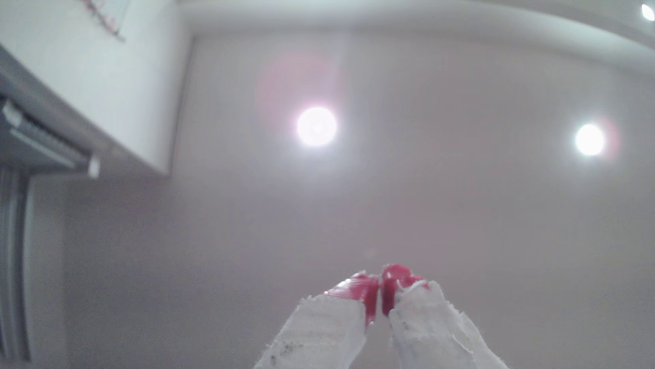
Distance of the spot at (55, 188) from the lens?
124.4 cm
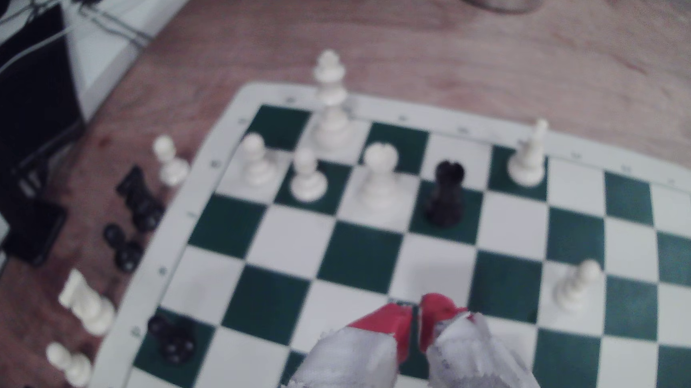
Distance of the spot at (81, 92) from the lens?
36.3 cm
